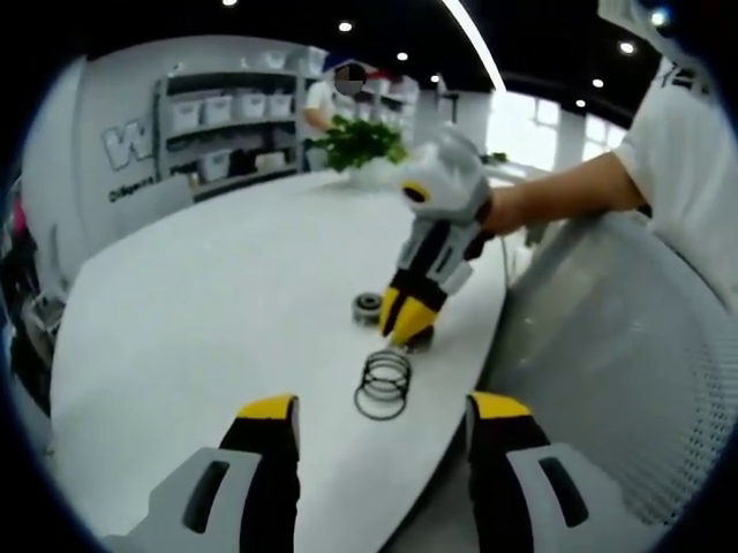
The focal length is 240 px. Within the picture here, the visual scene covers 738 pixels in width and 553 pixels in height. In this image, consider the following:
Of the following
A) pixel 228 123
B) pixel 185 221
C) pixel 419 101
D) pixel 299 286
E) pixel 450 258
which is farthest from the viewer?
pixel 419 101

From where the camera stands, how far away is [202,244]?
0.47 meters

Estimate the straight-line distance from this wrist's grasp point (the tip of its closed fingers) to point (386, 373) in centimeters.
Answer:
11.1

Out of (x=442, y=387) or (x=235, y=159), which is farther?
(x=235, y=159)

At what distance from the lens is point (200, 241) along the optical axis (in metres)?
0.49

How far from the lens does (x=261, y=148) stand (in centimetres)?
231.3

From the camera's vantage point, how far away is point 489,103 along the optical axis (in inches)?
141.11

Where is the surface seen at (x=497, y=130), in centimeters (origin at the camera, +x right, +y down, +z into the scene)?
(239.6, -303.6, 375.1)

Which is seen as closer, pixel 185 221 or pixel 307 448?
pixel 307 448

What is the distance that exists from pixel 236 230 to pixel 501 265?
0.60 meters

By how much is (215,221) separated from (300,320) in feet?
1.86

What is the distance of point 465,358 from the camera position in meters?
0.24

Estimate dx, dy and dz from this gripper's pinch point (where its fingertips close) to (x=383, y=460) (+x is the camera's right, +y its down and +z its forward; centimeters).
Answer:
(0.1, 7.5, 3.5)

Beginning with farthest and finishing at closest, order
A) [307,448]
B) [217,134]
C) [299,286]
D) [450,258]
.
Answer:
1. [217,134]
2. [299,286]
3. [450,258]
4. [307,448]

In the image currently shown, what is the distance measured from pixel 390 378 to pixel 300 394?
85 mm

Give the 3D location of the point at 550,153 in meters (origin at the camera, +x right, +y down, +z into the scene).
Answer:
(3.342, -2.497, 3.346)

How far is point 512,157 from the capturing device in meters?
3.83

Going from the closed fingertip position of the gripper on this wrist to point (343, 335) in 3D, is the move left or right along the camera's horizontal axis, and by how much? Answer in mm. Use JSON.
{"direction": "left", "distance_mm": 41}

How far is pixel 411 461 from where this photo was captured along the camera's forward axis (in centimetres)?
15.0

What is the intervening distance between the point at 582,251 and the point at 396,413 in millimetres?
274

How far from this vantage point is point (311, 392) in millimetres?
200

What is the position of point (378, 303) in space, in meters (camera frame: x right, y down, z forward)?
(0.002, 0.023, 0.281)

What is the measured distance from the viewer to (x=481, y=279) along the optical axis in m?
0.37

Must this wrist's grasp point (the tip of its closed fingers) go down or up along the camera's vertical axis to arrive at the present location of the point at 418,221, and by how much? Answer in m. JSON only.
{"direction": "up", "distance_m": 0.125}

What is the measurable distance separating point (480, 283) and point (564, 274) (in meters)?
0.14

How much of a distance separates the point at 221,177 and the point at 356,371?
2.42 metres

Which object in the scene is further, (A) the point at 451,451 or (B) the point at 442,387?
(B) the point at 442,387
